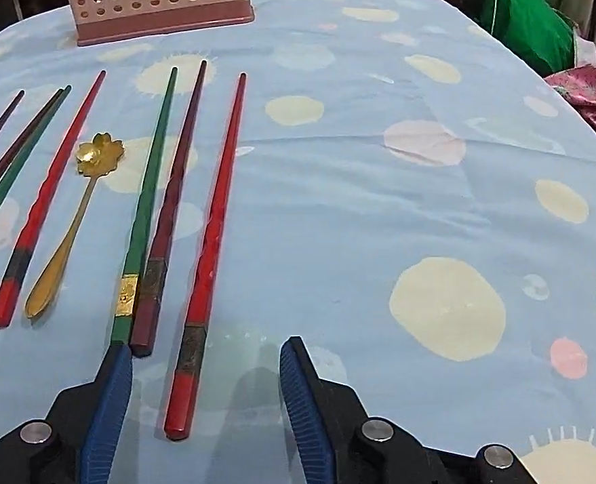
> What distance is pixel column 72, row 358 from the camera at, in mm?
around 130 mm
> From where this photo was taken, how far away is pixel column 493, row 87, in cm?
around 29.0 cm
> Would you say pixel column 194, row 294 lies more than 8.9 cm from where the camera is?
yes
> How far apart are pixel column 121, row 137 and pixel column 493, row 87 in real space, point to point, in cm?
around 27.4 cm
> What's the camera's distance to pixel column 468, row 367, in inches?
around 5.3 in
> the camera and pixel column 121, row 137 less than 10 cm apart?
no
